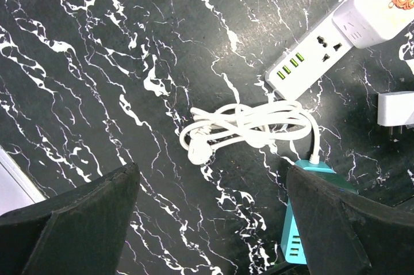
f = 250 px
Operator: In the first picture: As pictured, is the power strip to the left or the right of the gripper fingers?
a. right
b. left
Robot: a.
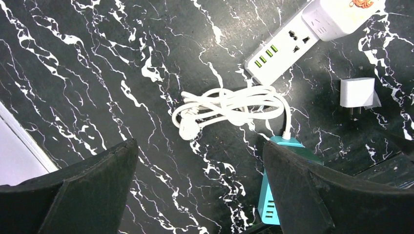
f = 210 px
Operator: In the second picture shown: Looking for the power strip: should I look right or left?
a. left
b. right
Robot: b.
